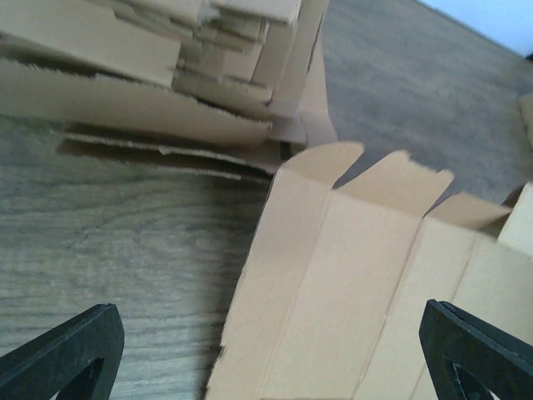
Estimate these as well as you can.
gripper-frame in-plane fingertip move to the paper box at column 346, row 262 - 0.06 m to the right, 0.07 m down
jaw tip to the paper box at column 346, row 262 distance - 0.16 m
